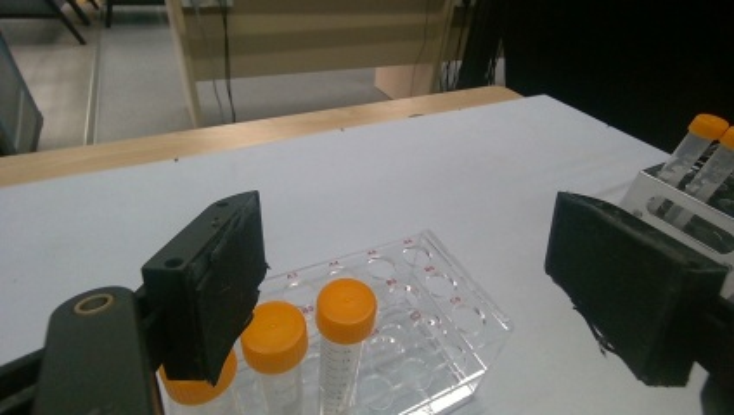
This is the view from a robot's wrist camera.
Jaw opening for the orange cap near 347,301?
[A] 0.9 cm [B] 0.4 cm [C] 4.2 cm [D] 1.9 cm

[D]

